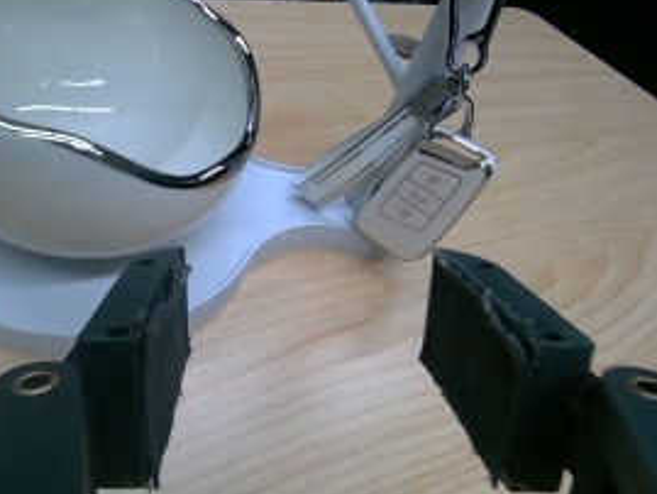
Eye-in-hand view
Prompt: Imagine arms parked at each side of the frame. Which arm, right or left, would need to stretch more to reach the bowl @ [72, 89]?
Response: Right

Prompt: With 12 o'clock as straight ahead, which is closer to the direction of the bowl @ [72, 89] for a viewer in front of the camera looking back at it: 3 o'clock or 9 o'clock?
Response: 3 o'clock

